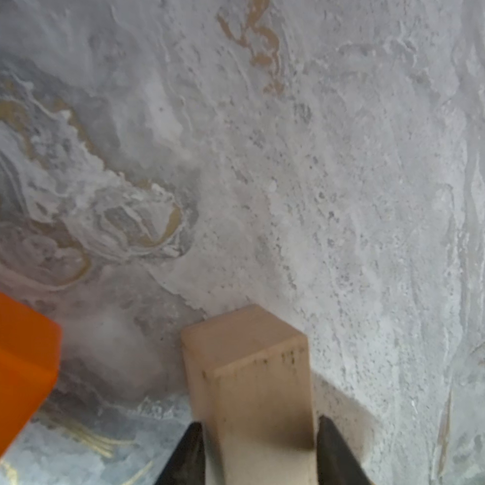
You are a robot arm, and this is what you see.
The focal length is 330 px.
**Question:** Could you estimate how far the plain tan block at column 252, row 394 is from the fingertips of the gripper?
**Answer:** Around 1.9cm

